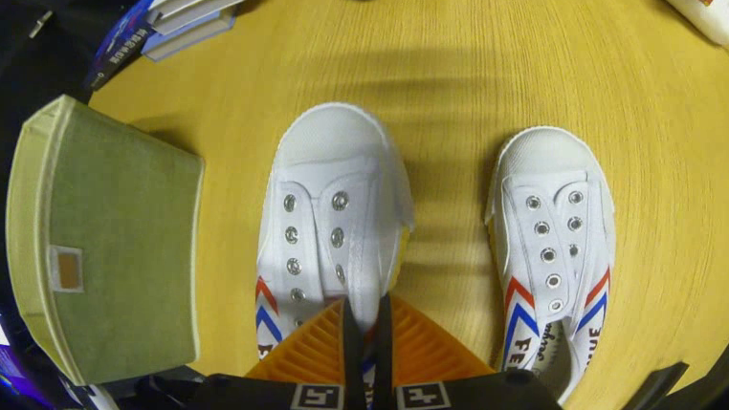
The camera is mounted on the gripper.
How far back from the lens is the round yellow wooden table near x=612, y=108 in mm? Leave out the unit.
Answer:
190
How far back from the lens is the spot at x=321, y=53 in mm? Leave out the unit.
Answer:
285
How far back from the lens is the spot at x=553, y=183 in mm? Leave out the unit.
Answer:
160
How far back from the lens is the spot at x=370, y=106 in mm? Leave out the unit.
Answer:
260
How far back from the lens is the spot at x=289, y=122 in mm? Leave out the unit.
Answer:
284
